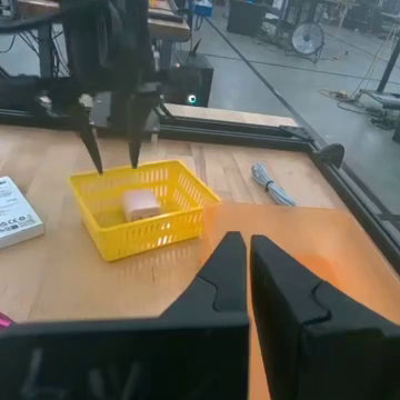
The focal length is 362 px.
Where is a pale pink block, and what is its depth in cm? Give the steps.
Position in the image: (141, 202)
Endpoints: (123, 207), (158, 200)
Size in the image = √((158 - 123)² + (207 - 200)²) = 36 px
Actual size ≈ 4.3 cm
Distance from the camera = focal length · actual size / size in the image = 362 · 4.3 / 36 = 43.2 cm
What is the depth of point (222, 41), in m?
5.040
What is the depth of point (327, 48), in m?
4.964
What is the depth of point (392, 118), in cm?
393.5
